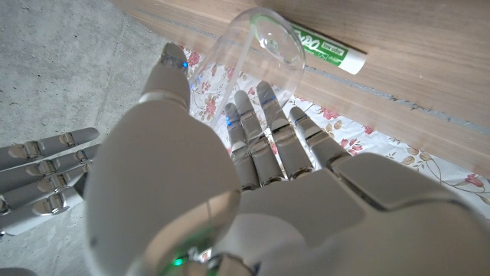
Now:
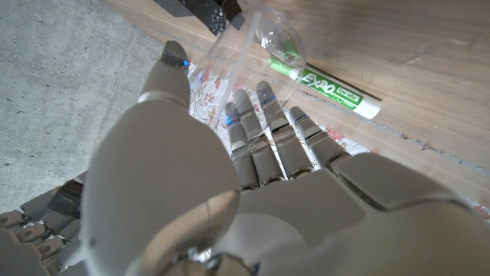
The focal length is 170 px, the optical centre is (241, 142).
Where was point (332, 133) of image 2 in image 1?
[327, 111]
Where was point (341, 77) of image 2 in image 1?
[325, 30]
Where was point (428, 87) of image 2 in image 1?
[407, 21]
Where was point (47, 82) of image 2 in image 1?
[39, 72]
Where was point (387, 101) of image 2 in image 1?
[372, 54]
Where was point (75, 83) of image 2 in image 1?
[67, 74]
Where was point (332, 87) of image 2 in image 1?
[317, 43]
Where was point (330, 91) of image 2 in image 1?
[314, 47]
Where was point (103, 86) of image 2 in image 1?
[97, 76]
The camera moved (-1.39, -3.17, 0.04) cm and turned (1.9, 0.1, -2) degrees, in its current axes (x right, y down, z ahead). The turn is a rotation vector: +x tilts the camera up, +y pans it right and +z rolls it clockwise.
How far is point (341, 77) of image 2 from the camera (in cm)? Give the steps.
Same point in image 1: (325, 30)
Lens distortion: small, but non-square pixels can throw off triangulation
Depth ≈ 16.6 cm
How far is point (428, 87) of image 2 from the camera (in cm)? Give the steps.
Same point in image 1: (407, 21)
Lens distortion: small, but non-square pixels can throw off triangulation
Depth ≈ 11.6 cm
